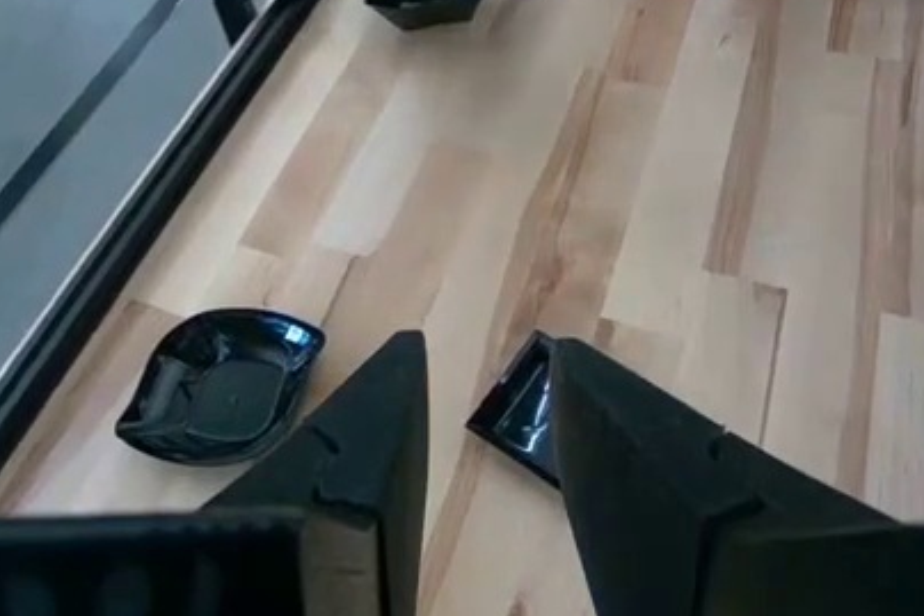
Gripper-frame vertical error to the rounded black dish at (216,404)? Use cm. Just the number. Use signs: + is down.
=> 15.2
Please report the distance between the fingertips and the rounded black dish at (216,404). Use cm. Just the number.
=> 29.7
